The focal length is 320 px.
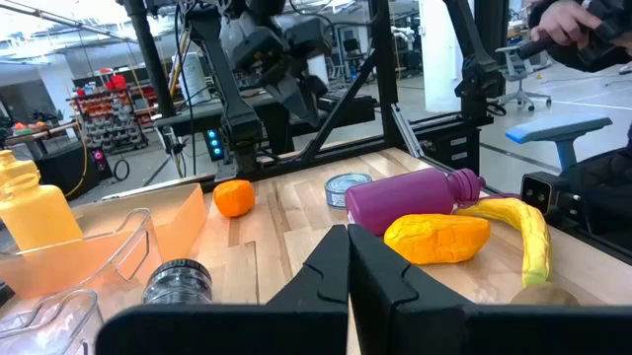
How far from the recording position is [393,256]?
80 millimetres

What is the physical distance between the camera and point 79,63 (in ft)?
14.433

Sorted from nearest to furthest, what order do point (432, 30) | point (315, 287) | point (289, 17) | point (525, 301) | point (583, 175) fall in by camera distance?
1. point (315, 287)
2. point (525, 301)
3. point (583, 175)
4. point (289, 17)
5. point (432, 30)

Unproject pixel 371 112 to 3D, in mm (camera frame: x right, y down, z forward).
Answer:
(173, -221, 1046)

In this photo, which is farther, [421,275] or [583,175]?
[583,175]

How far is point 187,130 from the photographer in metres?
1.071

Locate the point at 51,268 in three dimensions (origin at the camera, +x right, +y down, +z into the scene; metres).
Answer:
(-0.363, 0.120, 0.430)

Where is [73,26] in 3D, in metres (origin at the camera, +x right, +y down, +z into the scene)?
(-3.234, -2.037, 4.171)

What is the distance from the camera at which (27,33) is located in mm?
4130

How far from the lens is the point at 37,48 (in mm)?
4212

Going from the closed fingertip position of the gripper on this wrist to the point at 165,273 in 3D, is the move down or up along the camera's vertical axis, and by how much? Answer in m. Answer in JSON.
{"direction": "down", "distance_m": 0.075}

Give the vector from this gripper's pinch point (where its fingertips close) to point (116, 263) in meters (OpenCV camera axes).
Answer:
(-0.210, 0.063, 0.204)

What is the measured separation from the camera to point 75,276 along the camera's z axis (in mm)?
437

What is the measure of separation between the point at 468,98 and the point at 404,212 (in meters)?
0.572

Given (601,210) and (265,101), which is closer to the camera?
(601,210)

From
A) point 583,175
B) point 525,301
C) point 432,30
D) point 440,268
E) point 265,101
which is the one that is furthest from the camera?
point 432,30

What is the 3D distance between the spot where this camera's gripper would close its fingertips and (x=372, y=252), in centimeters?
2.8

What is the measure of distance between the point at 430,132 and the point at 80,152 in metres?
4.255

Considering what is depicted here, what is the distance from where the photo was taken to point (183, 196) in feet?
1.864

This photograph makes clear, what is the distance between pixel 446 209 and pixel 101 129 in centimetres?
532.1

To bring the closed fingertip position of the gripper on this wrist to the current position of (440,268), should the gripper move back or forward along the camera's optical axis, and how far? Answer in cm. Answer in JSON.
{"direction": "forward", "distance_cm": 24.4}

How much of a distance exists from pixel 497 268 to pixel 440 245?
6.3 cm

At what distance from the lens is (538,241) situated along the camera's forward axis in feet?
1.032

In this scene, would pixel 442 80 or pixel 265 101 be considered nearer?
pixel 265 101

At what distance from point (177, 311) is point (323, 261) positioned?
0.147 ft

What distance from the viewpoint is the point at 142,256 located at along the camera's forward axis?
361 mm

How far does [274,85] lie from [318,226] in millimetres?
220
